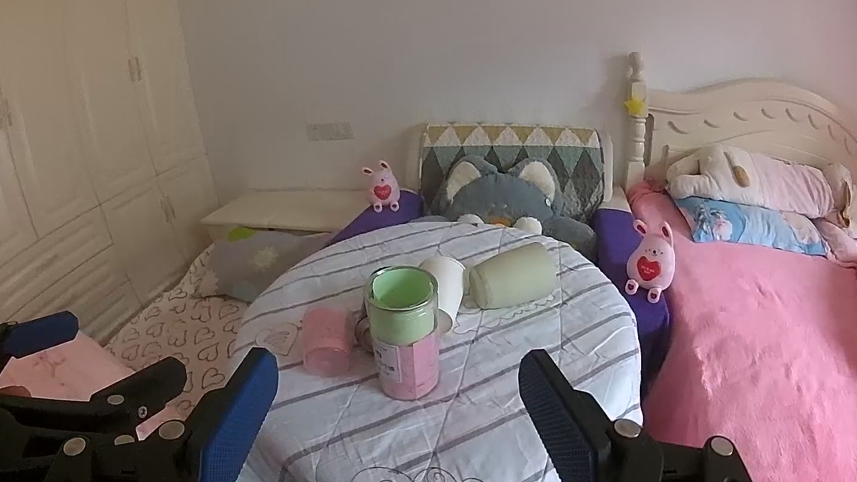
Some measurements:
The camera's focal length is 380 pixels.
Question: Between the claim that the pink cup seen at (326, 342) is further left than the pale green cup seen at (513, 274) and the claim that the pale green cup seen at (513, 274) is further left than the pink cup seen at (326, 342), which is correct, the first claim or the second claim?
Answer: the first claim

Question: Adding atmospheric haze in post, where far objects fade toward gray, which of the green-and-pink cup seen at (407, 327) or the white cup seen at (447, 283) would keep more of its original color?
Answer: the green-and-pink cup

